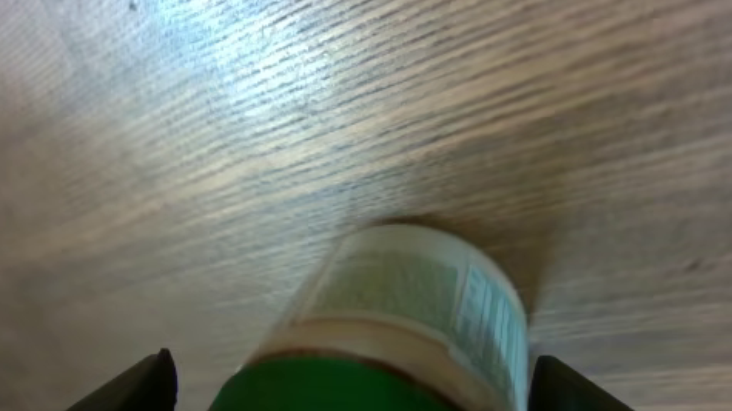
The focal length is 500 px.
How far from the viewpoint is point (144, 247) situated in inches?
7.34

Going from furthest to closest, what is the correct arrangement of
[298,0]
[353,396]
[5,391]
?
1. [5,391]
2. [298,0]
3. [353,396]

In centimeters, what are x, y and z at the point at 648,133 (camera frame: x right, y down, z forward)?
(6.7, -1.7, 11.9)

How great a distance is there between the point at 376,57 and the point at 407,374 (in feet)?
0.264

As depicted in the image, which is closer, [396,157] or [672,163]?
[672,163]

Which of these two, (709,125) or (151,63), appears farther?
(151,63)

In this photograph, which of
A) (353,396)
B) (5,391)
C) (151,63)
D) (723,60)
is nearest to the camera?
(353,396)

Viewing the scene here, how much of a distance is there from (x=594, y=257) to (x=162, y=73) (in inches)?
5.41

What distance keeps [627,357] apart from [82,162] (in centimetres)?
19.1

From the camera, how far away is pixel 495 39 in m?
0.121

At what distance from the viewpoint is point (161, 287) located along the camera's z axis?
0.193 metres

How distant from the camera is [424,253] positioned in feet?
0.451

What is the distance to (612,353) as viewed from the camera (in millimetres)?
145

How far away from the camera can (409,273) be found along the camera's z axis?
0.128 meters

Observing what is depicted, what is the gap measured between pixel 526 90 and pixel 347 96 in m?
0.047

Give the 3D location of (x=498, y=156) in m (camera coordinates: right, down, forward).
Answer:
(0.035, -0.013, 0.132)

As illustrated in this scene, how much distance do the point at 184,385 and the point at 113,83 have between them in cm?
12.9

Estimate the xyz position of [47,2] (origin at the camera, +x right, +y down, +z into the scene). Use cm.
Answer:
(-10.2, -6.5, 15.5)

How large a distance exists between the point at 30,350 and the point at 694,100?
0.942ft

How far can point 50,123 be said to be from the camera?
176mm

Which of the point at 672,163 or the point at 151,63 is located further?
the point at 151,63

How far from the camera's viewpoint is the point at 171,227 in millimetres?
178

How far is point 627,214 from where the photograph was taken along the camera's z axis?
0.421 ft
